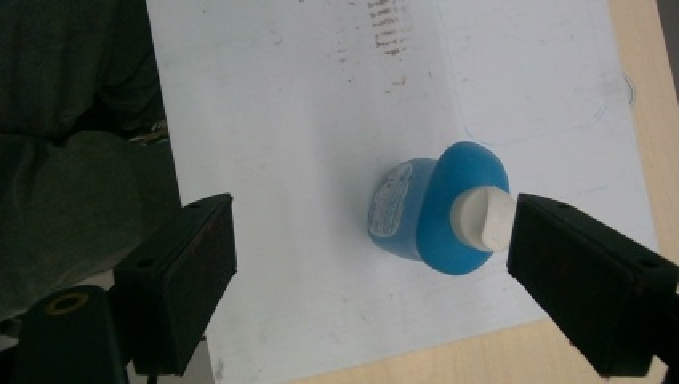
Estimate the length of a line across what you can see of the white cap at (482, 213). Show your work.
True span ≈ 3.1 cm
Endpoints: (482, 188), (482, 250)
Span in the image = 250 − 188 = 62 px
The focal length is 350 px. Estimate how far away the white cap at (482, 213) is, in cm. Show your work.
Depth = focal length × true span ÷ span in the image = 350 × 3.1 ÷ 62 = 17.5 cm
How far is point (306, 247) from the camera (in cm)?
35.3
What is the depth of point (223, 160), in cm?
34.8
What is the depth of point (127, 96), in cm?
54.2
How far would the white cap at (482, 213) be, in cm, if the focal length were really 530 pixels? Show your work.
Depth = focal length × true span ÷ span in the image = 530 × 3.1 ÷ 62 = 26.5 cm
